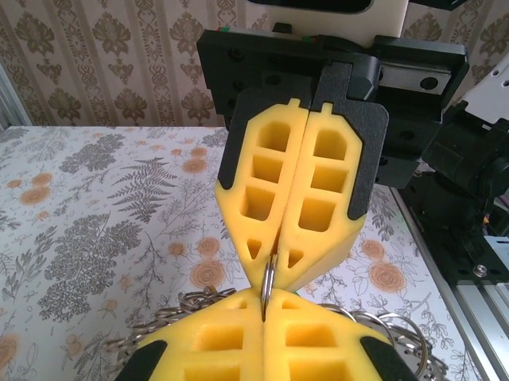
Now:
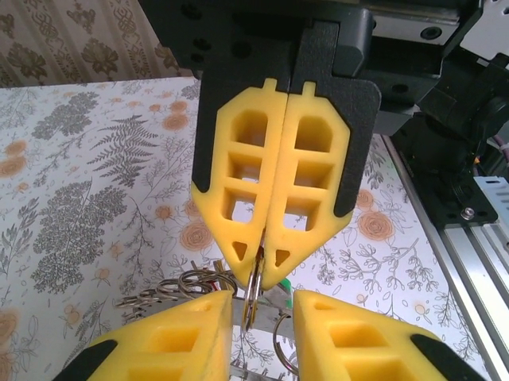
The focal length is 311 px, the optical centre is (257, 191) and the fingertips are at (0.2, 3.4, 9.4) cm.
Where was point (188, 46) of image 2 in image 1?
[227, 88]
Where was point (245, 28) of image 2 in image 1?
[278, 68]
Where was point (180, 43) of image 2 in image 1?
[220, 86]
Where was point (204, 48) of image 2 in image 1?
[240, 89]
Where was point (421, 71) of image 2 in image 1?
[425, 118]
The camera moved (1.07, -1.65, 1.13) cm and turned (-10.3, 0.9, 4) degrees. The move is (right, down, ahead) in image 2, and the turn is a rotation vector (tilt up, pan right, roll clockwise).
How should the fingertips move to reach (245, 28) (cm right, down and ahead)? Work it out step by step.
Match in image 1: (278, 68)
Lens distortion: small
Corrected for the turn = (278, 68) rotated by (10.3, -0.9, -4) degrees = (263, -3)
Shift in y = -3 - 28 = -31 px
Pixels from centre = -3 - 191 = -194 px
Depth = (focal length * move down - pixels from centre * move ahead) / shift = (311 * (-1.65) - (-194) * 1.13) / (-31) = (-513.15 - (-219.22)) / (-31) = -293.93 / (-31) = 9.5 cm
Right of the camera = (x - centre x) * depth / focal length = (245 - 257) * 9.5 / 311 = -0.4 cm
Down from the camera = (y - centre y) * depth / focal length = (28 - 191) * 9.5 / 311 = -5.0 cm
From the fingertips = (right, down, depth) - fingertips = (-0.4, -5.0, 9.5) - (0.2, 3.4, 9.4) = (-0.6, -8.4, 0.1) cm
Is that point where the fingertips would close? no
